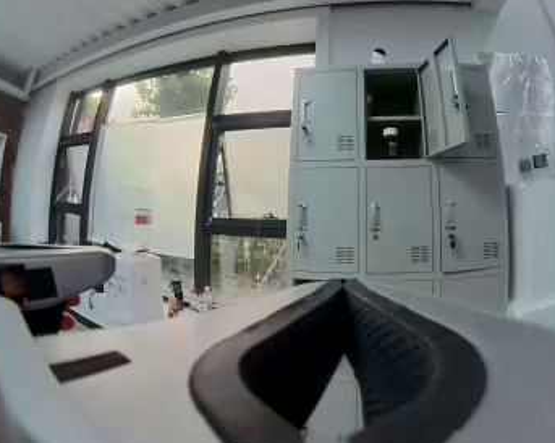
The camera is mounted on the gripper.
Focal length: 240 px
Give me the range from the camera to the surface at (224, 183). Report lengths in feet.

6.3 ft

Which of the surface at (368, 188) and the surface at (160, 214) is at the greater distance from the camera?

The surface at (160, 214)

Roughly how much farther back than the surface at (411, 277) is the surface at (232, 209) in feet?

3.9 ft

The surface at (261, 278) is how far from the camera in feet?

5.9 ft

